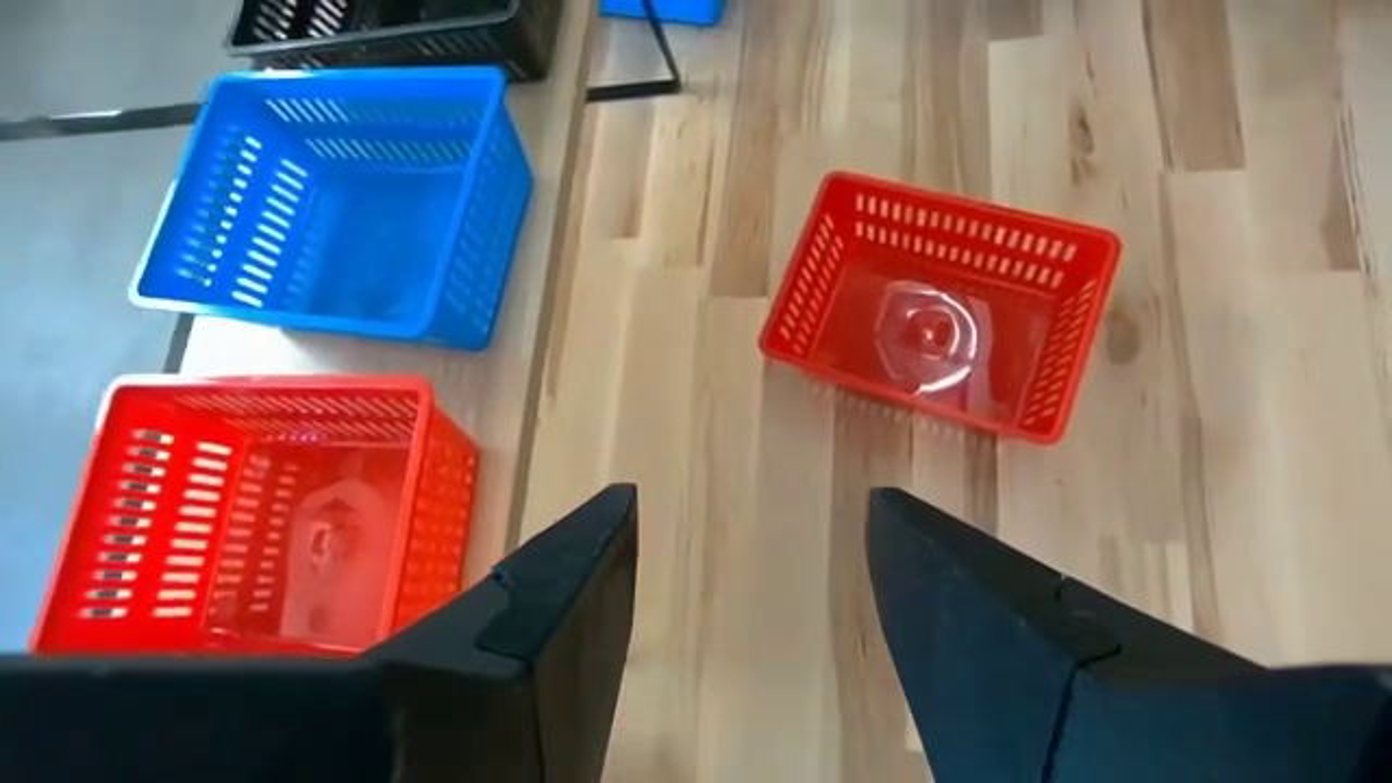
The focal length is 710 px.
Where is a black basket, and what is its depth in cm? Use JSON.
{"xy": [296, 33], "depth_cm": 35.4}
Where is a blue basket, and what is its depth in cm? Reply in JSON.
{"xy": [344, 207], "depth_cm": 35.7}
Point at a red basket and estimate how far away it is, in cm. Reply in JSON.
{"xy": [268, 531], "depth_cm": 31.6}
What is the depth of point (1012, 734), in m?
0.07
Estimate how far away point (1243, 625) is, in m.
0.34
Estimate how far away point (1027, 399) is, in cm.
38.7
